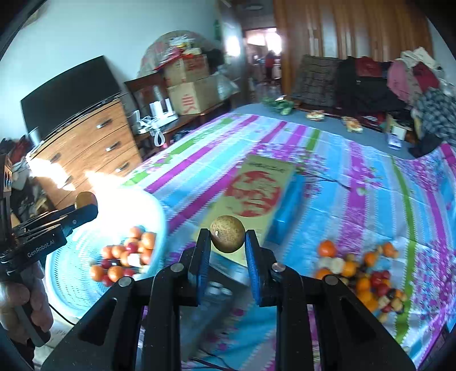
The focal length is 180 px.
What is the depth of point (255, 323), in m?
0.25
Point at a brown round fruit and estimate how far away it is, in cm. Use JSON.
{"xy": [227, 234], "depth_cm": 11.3}
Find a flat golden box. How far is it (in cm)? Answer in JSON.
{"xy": [261, 185], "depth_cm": 34.8}
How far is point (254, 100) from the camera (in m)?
2.88
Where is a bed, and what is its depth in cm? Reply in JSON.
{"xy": [356, 200], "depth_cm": 43.7}
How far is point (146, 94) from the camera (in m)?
1.38
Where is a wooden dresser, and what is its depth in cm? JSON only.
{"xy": [94, 143], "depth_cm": 88.6}
